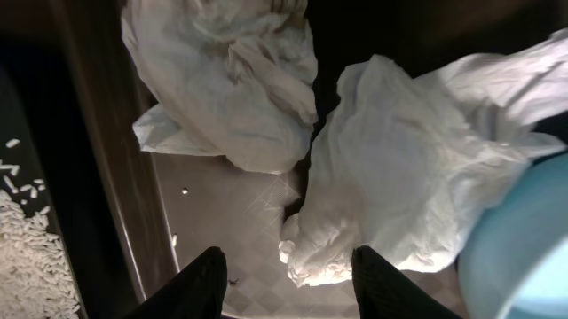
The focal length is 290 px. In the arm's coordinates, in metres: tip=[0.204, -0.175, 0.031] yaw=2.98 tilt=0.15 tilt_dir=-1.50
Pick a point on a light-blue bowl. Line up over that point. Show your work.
Light-blue bowl: pixel (513, 258)
Going straight down, the gripper lands at: (287, 207)
Error right in the picture ≈ 0.074 m
Error up in the picture ≈ 0.004 m
Picture right, in the arm's axes = (cos(yaw), sin(yaw)) = (cos(2.98), sin(2.98)) = (-0.987, 0.161)
Picture up, in the arm's axes = (-sin(yaw), cos(yaw)) = (-0.161, -0.987)
Move = error right · picture right + error up · picture up = 0.074 · (-0.987, 0.161) + 0.004 · (-0.161, -0.987) = (-0.074, 0.008) m
New position = tip + move = (0.204, -0.175) + (-0.074, 0.008) = (0.130, -0.167) m
Distance to move = √((-0.074)² + 0.008²) = 0.074 m
Already lined up (within 0.02 m)? 0.074 ≥ 0.02, so no
